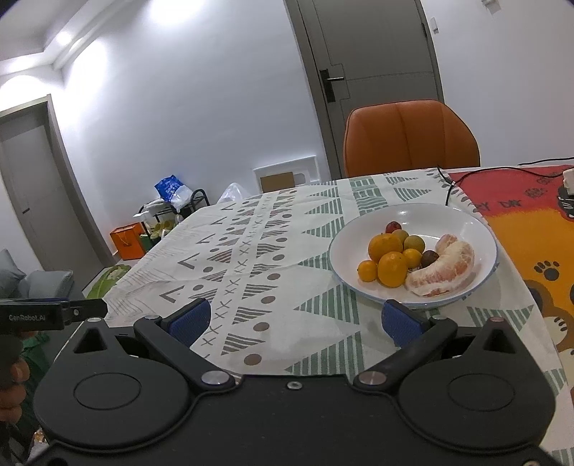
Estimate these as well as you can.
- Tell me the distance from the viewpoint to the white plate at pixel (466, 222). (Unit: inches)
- 12in.
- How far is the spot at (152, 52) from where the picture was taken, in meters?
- 1.50m.
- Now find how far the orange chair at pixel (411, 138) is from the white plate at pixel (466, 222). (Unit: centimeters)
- 61cm.
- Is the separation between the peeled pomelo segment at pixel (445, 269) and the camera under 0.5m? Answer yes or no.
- Yes.
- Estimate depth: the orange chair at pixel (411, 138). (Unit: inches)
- 31in.
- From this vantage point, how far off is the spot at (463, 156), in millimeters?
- 719mm.
